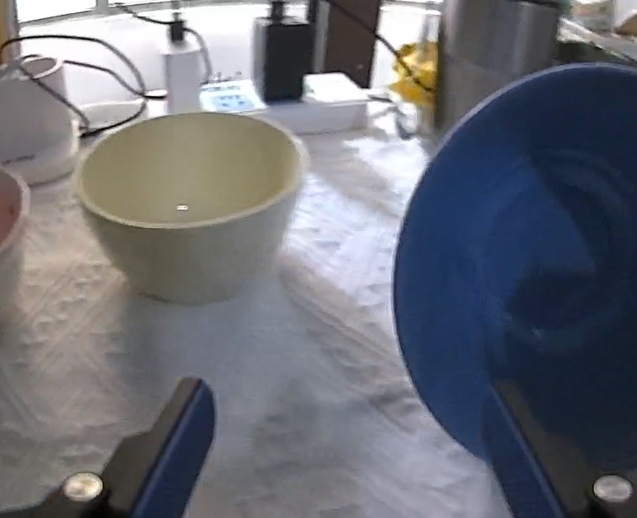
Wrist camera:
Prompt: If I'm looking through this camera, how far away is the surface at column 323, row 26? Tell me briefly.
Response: The surface at column 323, row 26 sits about 20.6 in away.

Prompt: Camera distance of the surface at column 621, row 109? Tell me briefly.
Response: It's roughly 6.0 in from the lens.

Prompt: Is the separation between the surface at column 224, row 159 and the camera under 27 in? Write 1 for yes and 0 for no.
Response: 1

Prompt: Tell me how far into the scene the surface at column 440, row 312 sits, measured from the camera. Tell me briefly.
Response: Depth: 7.2 in.

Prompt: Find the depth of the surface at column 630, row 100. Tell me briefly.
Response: 5.9 in, roughly.

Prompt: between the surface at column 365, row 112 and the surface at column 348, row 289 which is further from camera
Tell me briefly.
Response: The surface at column 365, row 112 sits farther back.

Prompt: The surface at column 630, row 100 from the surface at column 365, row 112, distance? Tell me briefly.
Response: About 11.3 in.

